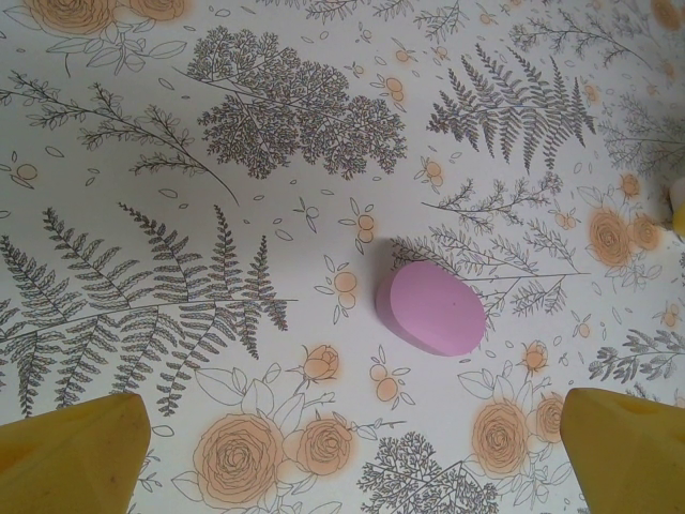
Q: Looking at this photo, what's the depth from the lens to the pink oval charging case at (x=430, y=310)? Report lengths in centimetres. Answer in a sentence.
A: The estimated depth of the pink oval charging case at (x=430, y=310) from the camera is 21.3 cm.
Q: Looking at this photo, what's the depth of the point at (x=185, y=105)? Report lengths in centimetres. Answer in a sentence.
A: The estimated depth of the point at (x=185, y=105) from the camera is 21.6 cm.
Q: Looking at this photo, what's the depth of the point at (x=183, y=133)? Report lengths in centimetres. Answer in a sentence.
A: The estimated depth of the point at (x=183, y=133) from the camera is 21.3 cm.
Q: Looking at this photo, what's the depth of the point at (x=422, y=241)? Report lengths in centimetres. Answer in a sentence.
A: The estimated depth of the point at (x=422, y=241) from the camera is 24.9 cm.
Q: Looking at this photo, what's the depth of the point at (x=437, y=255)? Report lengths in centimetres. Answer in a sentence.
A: The estimated depth of the point at (x=437, y=255) from the camera is 25.1 cm.
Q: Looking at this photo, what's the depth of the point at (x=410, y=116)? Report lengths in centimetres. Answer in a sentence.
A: The estimated depth of the point at (x=410, y=116) from the camera is 26.6 cm.
